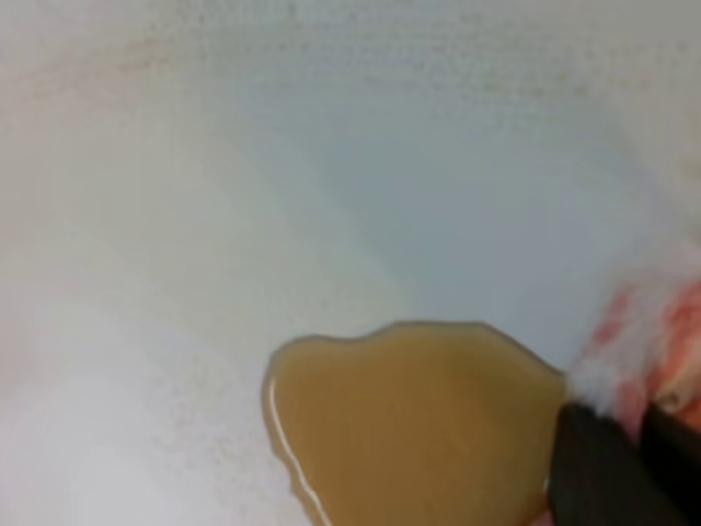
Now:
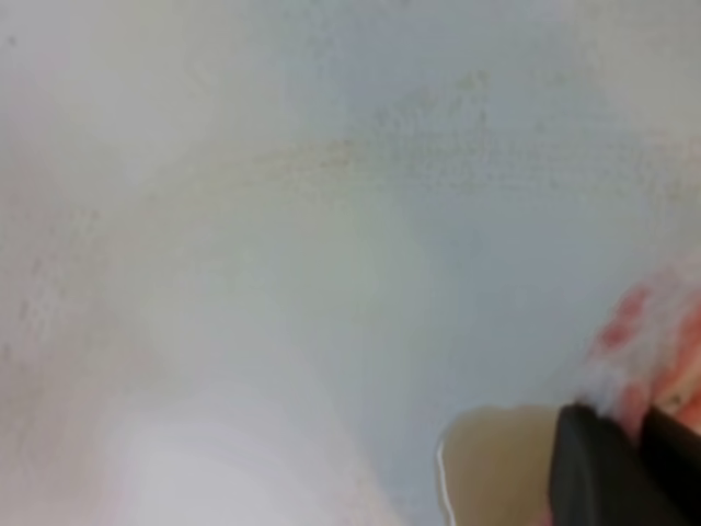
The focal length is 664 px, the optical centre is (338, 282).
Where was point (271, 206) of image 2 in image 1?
[64, 114]
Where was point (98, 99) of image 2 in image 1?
out of view
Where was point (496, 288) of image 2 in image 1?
[314, 198]
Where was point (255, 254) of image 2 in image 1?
[51, 172]
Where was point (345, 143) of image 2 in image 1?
[143, 36]
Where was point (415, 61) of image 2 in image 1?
out of view
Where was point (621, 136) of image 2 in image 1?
[436, 20]
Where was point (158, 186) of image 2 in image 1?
out of view
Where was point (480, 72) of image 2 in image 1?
out of view
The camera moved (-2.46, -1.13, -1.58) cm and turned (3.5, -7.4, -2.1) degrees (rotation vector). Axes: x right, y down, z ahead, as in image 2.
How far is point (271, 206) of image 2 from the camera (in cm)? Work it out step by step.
Same point in image 1: (64, 114)
Lens distortion: small
Corrected for the turn = (64, 114) rotated by (-3.5, 7.4, 2.1) degrees = (168, 155)
Parallax in x = 168 − 271 = -103 px
Pixels from centre = 168 − 338 = -170 px
Depth = (focal length × move right − pixels from centre × move ahead) / parallax = (664 × (-2.46) − (-170) × (-1.58)) / (-103) = (-1633.44 − 268.6) / (-103) = -1902.04 / (-103) = 18.5 cm
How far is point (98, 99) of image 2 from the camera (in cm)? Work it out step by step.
Same point in image 1: out of view, so can't triangulate
Estimated depth ≈ 21.6 cm
